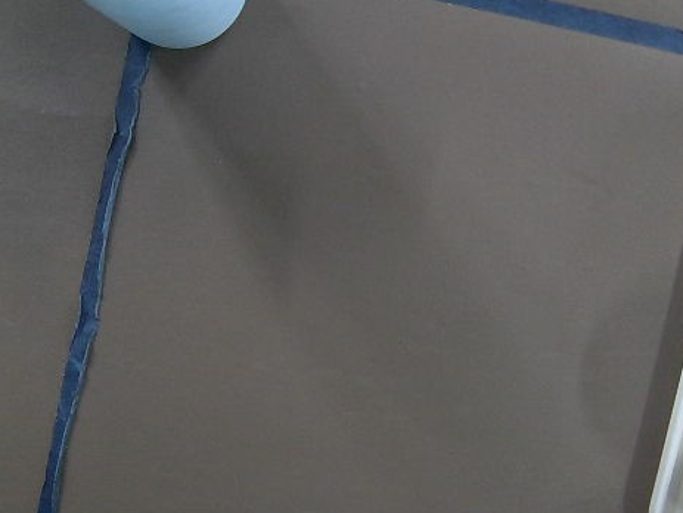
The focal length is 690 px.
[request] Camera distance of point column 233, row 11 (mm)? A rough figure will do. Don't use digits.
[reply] two hundred sixty-six millimetres
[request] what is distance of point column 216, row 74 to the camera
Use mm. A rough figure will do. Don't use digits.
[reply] two hundred eighty-one millimetres
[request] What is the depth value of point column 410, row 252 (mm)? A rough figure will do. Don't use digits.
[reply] two hundred eighty-four millimetres
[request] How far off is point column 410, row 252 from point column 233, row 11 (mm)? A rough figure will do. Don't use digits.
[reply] one hundred seventeen millimetres
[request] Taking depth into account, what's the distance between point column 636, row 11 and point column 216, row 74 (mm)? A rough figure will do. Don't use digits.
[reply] one hundred seventy-four millimetres
